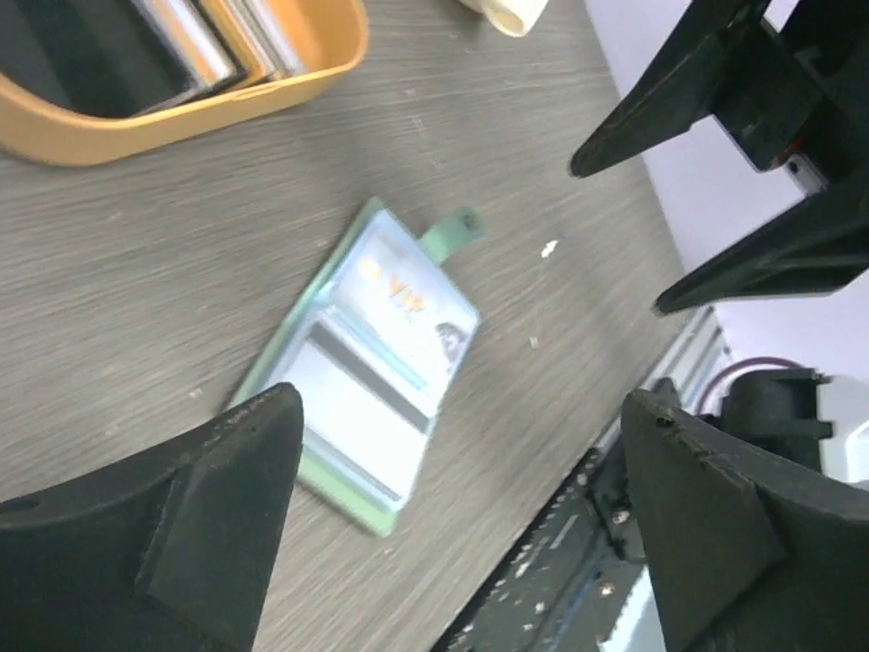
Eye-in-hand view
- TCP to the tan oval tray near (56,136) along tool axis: 0.092 metres.
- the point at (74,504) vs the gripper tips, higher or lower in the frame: Lower.
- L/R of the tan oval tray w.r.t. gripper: Left.
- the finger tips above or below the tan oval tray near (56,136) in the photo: Below.
